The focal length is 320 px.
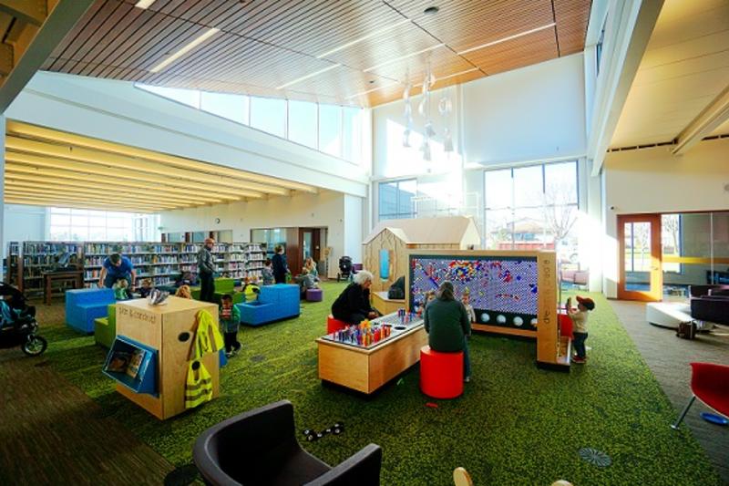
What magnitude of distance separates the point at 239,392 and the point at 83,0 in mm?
3627

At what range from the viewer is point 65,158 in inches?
340

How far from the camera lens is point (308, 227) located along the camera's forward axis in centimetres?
1573

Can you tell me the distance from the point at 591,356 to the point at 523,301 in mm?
1123

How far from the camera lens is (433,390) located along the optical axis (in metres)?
3.35

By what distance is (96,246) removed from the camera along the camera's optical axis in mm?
9391

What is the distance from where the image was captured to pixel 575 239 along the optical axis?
11.3 metres

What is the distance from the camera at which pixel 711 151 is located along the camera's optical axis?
8.12m

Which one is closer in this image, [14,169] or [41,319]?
[41,319]

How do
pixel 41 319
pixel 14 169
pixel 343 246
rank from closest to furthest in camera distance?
pixel 41 319 < pixel 14 169 < pixel 343 246

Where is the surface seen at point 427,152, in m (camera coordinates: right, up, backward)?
(1.51, 2.16, -7.72)

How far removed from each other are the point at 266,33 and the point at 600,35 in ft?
30.2

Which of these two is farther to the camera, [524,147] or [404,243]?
[524,147]

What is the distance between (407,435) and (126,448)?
227 centimetres

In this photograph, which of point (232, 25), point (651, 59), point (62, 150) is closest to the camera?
point (651, 59)

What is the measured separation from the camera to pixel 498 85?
12398 mm

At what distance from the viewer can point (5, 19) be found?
2805 millimetres

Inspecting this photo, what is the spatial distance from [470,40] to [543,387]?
7.86 metres

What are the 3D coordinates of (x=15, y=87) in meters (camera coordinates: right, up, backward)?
(-3.91, 1.74, -3.62)

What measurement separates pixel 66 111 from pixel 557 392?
9.60m

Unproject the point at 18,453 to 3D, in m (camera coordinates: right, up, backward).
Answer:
(-2.71, -1.65, -2.53)

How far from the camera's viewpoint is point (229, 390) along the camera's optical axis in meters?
3.54

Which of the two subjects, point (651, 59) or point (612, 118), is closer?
point (651, 59)
